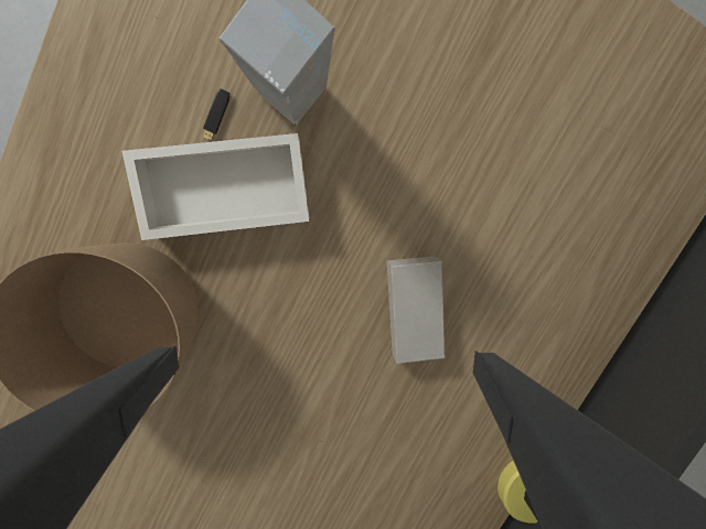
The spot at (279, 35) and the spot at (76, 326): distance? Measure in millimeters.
368mm
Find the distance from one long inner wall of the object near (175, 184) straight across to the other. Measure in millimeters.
64mm
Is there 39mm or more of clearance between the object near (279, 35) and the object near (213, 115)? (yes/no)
no
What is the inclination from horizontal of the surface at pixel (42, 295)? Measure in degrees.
83°
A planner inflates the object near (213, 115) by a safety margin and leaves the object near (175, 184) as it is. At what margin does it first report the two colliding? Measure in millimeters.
5mm
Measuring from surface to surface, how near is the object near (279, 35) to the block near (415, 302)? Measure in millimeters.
167mm
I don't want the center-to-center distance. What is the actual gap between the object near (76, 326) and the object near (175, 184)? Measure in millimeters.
10mm
